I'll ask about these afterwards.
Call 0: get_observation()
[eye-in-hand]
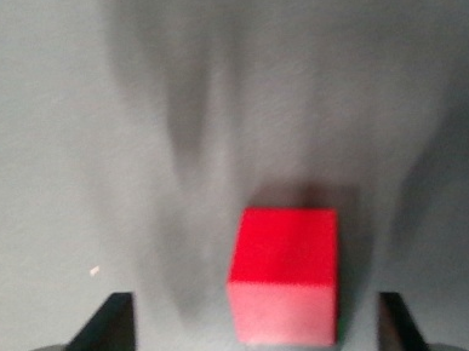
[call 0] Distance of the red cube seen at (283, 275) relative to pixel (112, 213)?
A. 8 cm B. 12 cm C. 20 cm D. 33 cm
A
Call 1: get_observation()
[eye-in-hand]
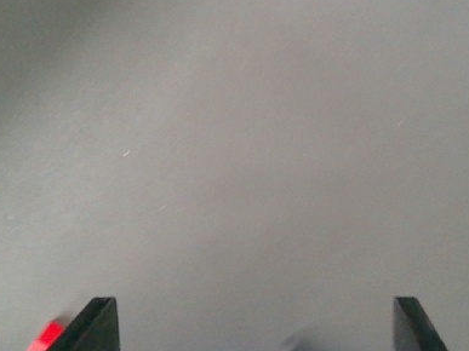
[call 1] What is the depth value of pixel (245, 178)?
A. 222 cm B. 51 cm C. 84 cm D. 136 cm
B
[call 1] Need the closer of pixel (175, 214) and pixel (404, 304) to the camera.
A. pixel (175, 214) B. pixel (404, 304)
B
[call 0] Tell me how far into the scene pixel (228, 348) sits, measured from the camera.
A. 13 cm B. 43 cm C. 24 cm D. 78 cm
C
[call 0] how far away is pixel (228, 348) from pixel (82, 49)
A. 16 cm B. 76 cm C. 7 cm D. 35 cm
A
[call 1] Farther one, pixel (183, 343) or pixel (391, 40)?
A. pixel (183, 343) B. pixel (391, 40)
A
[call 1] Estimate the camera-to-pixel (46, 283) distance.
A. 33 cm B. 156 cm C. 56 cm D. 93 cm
C
